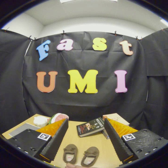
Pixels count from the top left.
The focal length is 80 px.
The pale book near <116, 117> is how far from the camera? A rough figure will do.
Answer:
57 cm
Which is the more distant of the spot at pixel <88, 59> and the dark book near <90, 126>?
Answer:
the spot at pixel <88, 59>
Is the separation between the spot at pixel <62, 58> and the camera under 40 cm? True or false?
Answer:
false
